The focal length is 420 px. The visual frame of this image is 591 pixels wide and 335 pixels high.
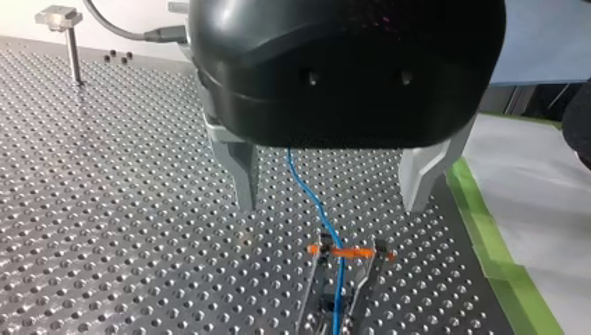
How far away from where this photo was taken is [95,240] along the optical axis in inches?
15.46

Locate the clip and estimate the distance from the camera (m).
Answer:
(363,253), 0.193 m

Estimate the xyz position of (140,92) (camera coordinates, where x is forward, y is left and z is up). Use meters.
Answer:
(0.656, 0.248, 0.136)

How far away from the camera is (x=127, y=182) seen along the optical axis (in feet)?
1.53

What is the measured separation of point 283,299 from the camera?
36.7cm

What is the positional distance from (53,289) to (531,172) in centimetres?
64.5

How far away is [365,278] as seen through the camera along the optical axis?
19.7cm

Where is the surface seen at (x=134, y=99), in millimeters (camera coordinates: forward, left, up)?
(636, 248, 121)

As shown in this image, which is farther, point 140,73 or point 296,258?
point 140,73

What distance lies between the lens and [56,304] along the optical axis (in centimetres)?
32.9

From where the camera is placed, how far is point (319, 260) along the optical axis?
19.0cm

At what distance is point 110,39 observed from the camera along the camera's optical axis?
2.685 ft

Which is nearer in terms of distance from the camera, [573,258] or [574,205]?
[573,258]

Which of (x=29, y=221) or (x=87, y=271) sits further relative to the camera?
(x=29, y=221)

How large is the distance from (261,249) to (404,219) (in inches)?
6.95

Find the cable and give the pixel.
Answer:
(304, 184)

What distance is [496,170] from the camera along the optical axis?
63.5cm

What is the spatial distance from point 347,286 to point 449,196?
0.752ft

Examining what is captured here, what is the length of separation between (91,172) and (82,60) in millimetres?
346
